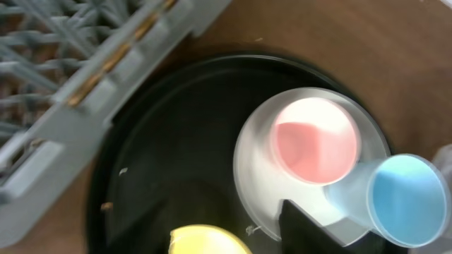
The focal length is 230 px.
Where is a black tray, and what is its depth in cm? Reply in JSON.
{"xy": [171, 138], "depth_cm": 27.6}
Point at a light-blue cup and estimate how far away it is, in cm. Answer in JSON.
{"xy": [391, 195], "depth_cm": 24.5}
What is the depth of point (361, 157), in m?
0.289
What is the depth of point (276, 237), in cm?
24.9
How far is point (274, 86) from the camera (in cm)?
30.2
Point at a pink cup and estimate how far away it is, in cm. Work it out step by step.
Position in the image: (316, 113)
Opposite edges: (296, 178), (334, 103)
Apparent size = sqrt((334 - 296)^2 + (178 - 103)^2) = 84 px
True size: about 7.4 cm
Depth = focal length * true size / apparent size = 230 * 7.4 / 84 = 20.3 cm
